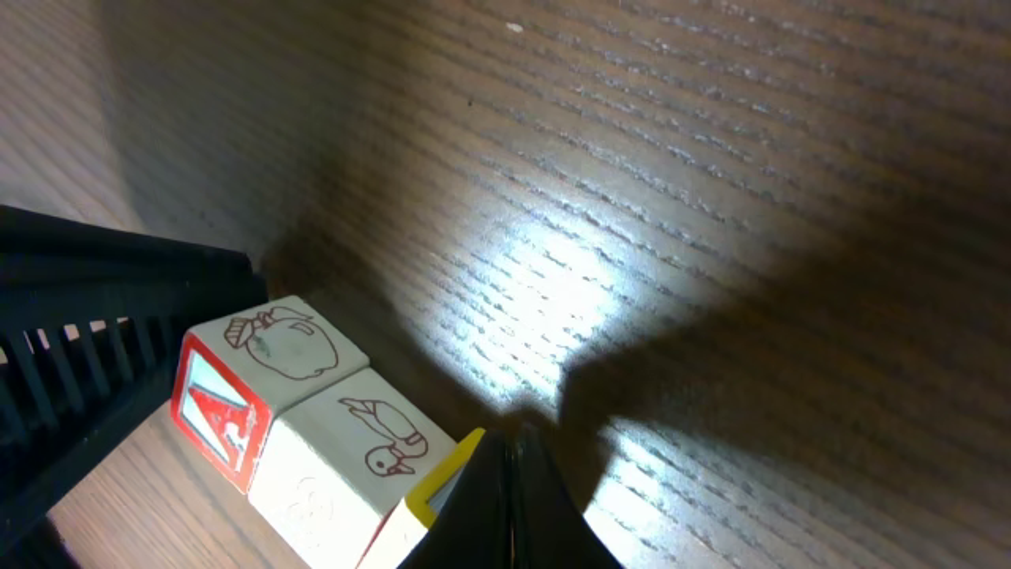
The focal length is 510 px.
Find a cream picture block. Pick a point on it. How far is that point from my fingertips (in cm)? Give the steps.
Where the fingertips would meet: at (499, 470), depth: about 9.5 cm
Cream picture block: at (356, 444), depth: about 10.6 cm
Forward = object depth - fingertip depth = 10.6 - 9.5 = 1.1 cm
Right of the fingertips: about -3.0 cm
Down from the fingertips: about -0.1 cm
Distance = sqrt(forward^2 + right^2 + down^2) = sqrt(1.1^2 + (-3.0)^2 + (-0.1)^2) = 3.2 cm
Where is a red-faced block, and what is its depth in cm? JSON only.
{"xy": [269, 354], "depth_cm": 11.4}
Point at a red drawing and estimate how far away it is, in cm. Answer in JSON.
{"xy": [376, 413], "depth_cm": 11.6}
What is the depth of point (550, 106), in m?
0.093
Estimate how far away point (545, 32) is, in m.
0.091
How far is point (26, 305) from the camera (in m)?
0.091
